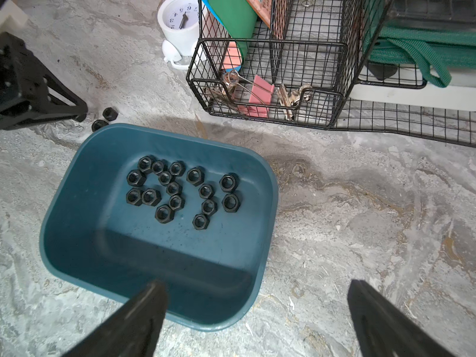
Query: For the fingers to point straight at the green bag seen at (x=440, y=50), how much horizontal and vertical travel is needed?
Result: 6.4 inches right / 4.0 inches up
